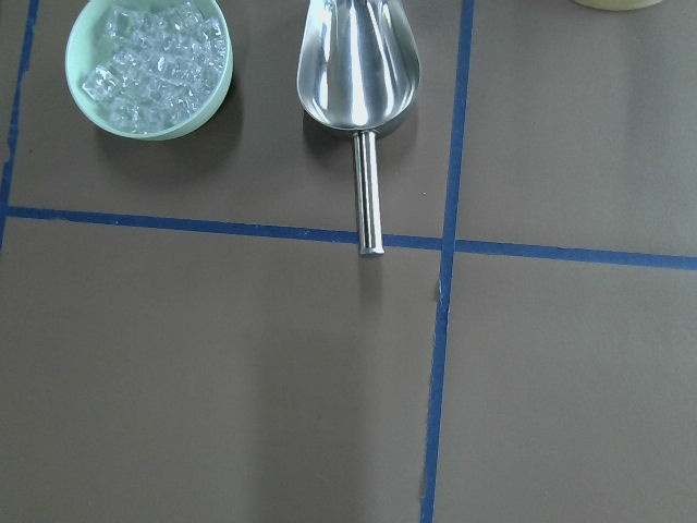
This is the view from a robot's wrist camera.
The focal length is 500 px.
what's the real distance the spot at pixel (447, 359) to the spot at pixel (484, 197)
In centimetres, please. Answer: Approx. 13.3 cm.
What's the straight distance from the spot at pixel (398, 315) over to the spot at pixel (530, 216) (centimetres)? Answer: Approx. 13.3 cm.
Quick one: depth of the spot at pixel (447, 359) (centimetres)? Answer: Approx. 40.2 cm.
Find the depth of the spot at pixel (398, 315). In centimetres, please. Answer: Approx. 40.9 cm.
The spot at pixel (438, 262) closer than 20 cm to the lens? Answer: No.
